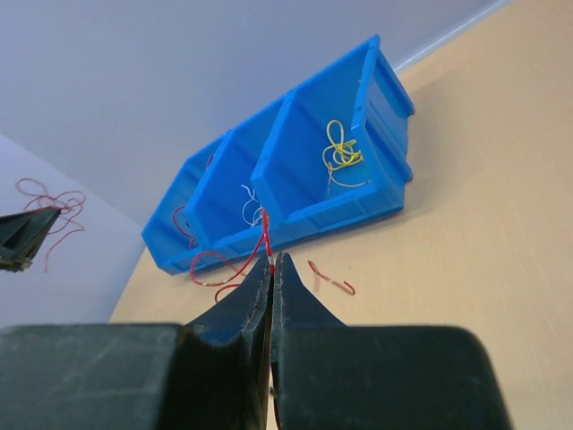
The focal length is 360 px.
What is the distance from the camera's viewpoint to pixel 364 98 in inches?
14.77

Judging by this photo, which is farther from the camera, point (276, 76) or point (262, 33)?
point (276, 76)

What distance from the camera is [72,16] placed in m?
0.630

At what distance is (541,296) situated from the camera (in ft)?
0.833

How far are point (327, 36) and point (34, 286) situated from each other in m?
0.788

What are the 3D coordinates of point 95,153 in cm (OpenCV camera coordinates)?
(-47.2, -15.7, 85.9)

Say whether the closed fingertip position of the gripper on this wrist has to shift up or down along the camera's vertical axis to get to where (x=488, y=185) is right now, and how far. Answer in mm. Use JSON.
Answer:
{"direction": "up", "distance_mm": 50}

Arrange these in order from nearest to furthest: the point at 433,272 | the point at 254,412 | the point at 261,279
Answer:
the point at 254,412 → the point at 261,279 → the point at 433,272

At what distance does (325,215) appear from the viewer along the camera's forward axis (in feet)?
1.358

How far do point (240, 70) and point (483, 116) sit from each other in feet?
1.455

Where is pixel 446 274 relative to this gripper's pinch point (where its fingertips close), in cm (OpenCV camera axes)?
(14.7, 3.2, 16.7)

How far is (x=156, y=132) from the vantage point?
2.608 ft

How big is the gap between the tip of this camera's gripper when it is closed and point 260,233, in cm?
32.6

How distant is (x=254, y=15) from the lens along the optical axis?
598 millimetres

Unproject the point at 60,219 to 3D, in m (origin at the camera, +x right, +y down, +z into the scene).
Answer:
(-0.558, 0.005, 0.857)

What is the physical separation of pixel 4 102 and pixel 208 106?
0.468m

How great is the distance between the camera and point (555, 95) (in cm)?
35.5

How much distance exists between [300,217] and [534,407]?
27.8 centimetres

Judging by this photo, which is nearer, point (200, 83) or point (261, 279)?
point (261, 279)

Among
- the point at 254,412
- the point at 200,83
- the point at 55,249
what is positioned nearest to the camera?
the point at 254,412

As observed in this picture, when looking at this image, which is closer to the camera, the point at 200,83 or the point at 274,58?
the point at 274,58

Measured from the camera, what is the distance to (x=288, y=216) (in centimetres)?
44.4

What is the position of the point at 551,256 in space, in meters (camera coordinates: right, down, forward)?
(0.200, 0.030, 0.267)

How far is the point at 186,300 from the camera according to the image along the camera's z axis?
1.990 feet

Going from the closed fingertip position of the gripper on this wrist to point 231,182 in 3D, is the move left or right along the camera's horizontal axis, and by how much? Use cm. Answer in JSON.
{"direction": "left", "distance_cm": 9.1}

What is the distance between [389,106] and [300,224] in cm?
18.7

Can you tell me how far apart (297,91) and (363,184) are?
19.9 cm
